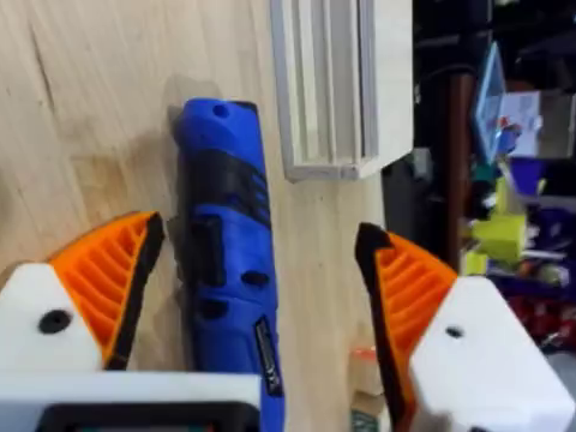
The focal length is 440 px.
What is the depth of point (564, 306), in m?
3.057
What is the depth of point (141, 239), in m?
0.187
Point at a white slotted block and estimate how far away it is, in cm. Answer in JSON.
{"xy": [324, 84], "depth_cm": 28.8}
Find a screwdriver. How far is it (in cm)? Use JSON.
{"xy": [225, 253], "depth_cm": 20.9}
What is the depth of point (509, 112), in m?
1.428
